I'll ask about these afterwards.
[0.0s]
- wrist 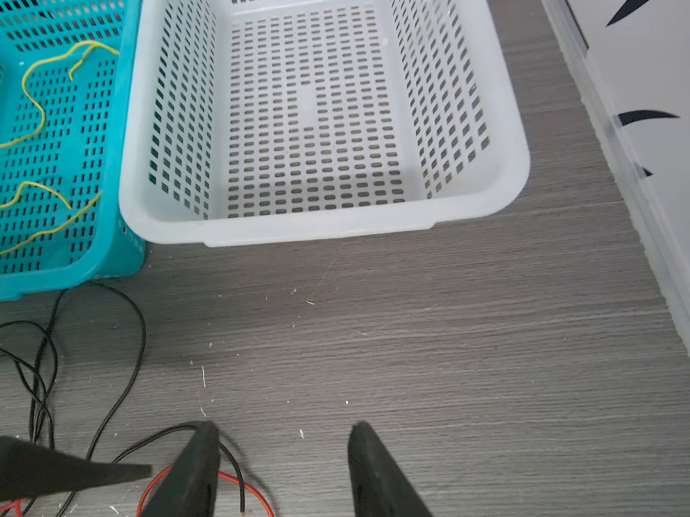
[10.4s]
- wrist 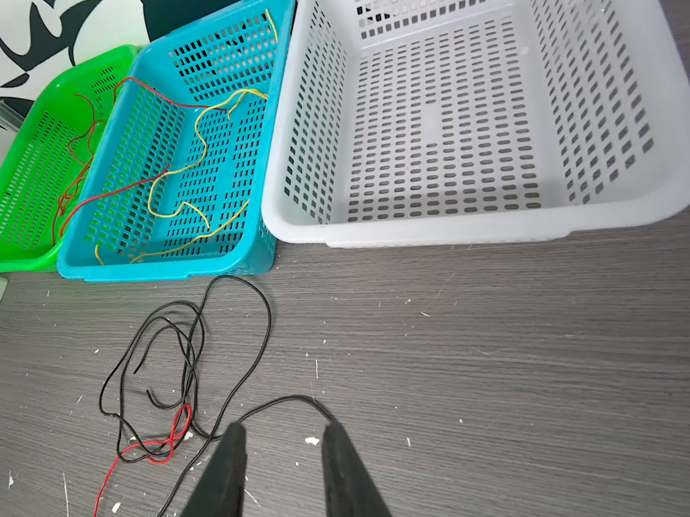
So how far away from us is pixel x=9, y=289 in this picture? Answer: Pixel x=9, y=289 has a depth from the camera of 50 centimeters.
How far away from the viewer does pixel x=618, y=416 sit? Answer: Seen from the camera, pixel x=618, y=416 lies at a depth of 25 centimeters.
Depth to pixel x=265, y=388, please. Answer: The camera depth at pixel x=265, y=388 is 32 centimeters.
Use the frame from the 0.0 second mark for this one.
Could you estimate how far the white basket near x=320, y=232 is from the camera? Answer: Relative to the camera, the white basket near x=320, y=232 sits at a depth of 20 centimeters.
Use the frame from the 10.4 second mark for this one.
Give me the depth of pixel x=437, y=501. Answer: Judging by eye, pixel x=437, y=501 is 26 centimeters from the camera.
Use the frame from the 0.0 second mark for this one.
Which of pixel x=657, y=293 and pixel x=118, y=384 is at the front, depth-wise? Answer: Between pixel x=657, y=293 and pixel x=118, y=384, the one more in the foreground is pixel x=118, y=384.
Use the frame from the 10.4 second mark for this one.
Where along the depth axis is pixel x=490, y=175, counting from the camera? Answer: Relative to the camera, pixel x=490, y=175 sits at a depth of 33 centimeters.
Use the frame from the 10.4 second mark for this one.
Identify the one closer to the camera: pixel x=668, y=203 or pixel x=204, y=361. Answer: In the comparison between pixel x=668, y=203 and pixel x=204, y=361, the closer to the camera is pixel x=668, y=203.
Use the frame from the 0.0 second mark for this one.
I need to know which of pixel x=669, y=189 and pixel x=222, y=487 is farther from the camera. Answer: In terms of distance to the camera, between pixel x=669, y=189 and pixel x=222, y=487 the larger belongs to pixel x=669, y=189.
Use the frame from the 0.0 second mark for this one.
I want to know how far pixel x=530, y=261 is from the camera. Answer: From where the picture was taken, pixel x=530, y=261 is about 31 centimeters away.
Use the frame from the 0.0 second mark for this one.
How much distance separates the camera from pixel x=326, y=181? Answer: The camera sees pixel x=326, y=181 at a depth of 32 centimeters.
